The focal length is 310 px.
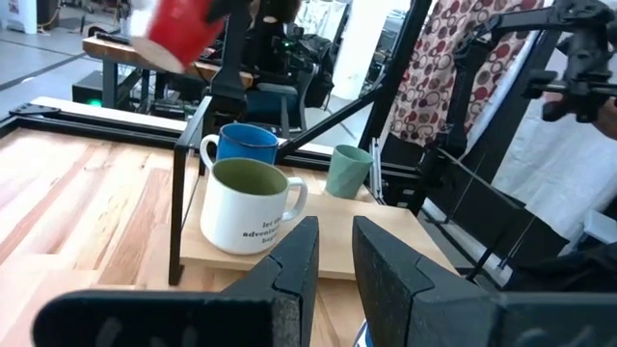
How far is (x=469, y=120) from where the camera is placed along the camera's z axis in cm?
256.2

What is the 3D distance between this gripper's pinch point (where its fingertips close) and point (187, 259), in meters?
0.302

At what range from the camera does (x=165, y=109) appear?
243.3cm

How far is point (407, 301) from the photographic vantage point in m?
0.062

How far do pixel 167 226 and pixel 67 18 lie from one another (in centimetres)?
623.9

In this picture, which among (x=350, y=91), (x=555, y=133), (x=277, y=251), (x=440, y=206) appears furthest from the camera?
(x=350, y=91)

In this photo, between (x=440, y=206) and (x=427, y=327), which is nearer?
(x=427, y=327)

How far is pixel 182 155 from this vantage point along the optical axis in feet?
0.988

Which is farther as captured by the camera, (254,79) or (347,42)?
(347,42)

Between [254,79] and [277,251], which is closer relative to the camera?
[277,251]

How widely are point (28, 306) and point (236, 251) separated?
20.4cm

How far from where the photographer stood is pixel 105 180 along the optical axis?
1.686 feet

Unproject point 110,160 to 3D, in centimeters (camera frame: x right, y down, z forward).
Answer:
(-37.1, -2.9, 57.4)

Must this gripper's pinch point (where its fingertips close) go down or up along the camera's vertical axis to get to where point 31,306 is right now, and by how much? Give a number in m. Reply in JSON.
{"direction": "down", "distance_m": 0.109}

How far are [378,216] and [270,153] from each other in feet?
0.802

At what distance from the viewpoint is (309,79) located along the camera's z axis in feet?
5.841

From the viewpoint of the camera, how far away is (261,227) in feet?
1.204

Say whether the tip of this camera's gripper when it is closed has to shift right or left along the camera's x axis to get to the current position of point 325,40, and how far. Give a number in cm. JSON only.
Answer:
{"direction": "right", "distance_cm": 8.3}

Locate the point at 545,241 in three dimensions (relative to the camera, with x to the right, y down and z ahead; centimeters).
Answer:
(157.5, 43.8, 207.3)

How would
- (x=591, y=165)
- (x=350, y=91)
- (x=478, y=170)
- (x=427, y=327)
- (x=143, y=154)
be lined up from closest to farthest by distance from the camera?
1. (x=427, y=327)
2. (x=143, y=154)
3. (x=591, y=165)
4. (x=478, y=170)
5. (x=350, y=91)

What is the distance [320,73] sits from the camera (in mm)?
1809

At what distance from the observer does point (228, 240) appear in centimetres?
36.3

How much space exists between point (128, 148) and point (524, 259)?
2542 mm

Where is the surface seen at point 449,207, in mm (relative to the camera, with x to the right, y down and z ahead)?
(1244, 282, 2781)

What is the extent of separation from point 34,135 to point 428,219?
2686mm

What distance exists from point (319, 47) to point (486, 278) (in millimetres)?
1938

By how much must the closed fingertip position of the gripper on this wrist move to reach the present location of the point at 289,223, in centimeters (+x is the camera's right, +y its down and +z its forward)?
(-4.1, 5.1, 35.9)
